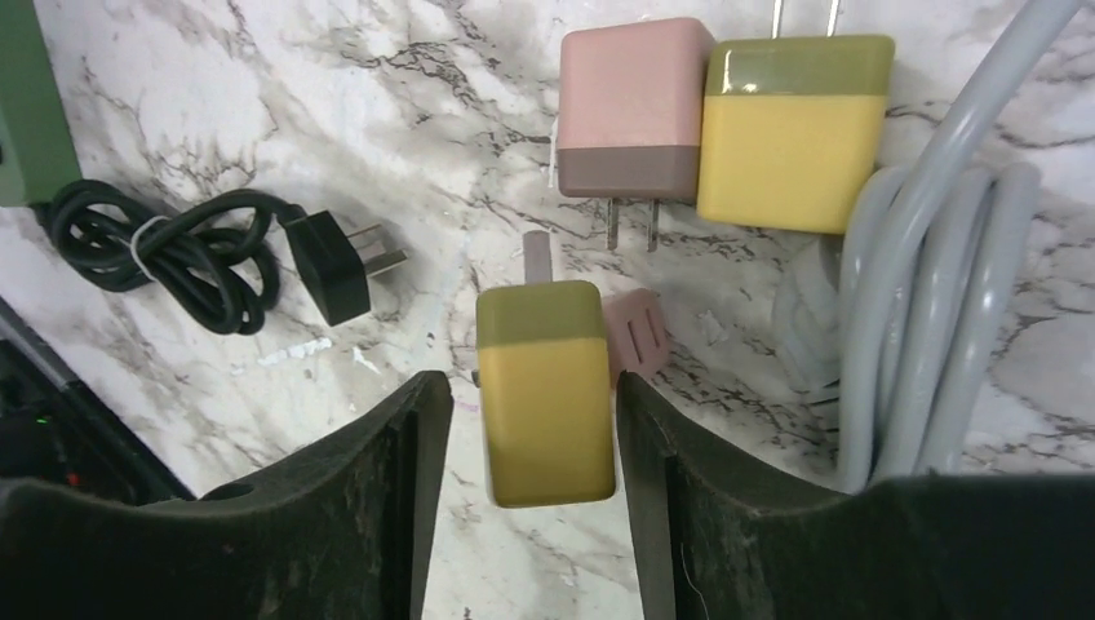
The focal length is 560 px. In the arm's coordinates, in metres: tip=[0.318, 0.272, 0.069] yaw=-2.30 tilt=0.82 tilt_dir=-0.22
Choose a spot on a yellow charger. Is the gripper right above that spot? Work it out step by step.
Yellow charger: at (796, 89)
Where the gripper would land: (531, 384)
Offset right in the picture: about 0.059 m
Offset up in the picture: about 0.072 m
Picture right, in the arm's axes = (cos(yaw), sin(yaw)) = (cos(-2.30), sin(-2.30)) = (-0.666, -0.746)
Picture up, in the arm's axes = (-sin(yaw), cos(yaw)) = (0.746, -0.666)
Move = offset right * picture right + offset up * picture up = 0.059 * (-0.666, -0.746) + 0.072 * (0.746, -0.666) = (0.014, -0.092) m
New position = tip + move = (0.318, 0.272) + (0.014, -0.092) = (0.332, 0.180) m
Distance to move = sqrt(0.014^2 + (-0.092)^2) = 0.093 m
Lined up (within 0.02 m)? 0.093 >= 0.02, so no
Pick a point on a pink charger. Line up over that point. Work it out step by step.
Pink charger: at (633, 65)
Where the gripper would land: (531, 384)
Offset right in the picture: about 0.019 m
Offset up in the picture: about 0.083 m
Picture right, in the arm's axes = (cos(yaw), sin(yaw)) = (cos(-2.30), sin(-2.30)) = (-0.666, -0.746)
Picture up, in the arm's axes = (-sin(yaw), cos(yaw)) = (0.746, -0.666)
Move = offset right * picture right + offset up * picture up = 0.019 * (-0.666, -0.746) + 0.083 * (0.746, -0.666) = (0.049, -0.069) m
New position = tip + move = (0.318, 0.272) + (0.049, -0.069) = (0.367, 0.203) m
Distance to move = sqrt(0.049^2 + (-0.069)^2) = 0.085 m
Already lined up (within 0.02 m)? 0.085 >= 0.02, so no
